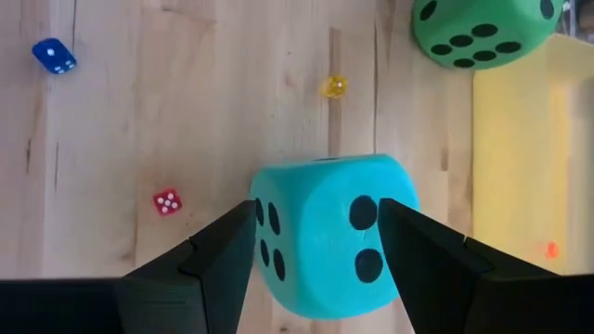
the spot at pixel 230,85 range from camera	21 cm.
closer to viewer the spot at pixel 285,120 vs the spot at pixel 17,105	The spot at pixel 17,105.
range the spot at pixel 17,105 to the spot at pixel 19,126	1 cm.
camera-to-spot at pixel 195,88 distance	20 cm.
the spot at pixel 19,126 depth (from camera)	16 cm.
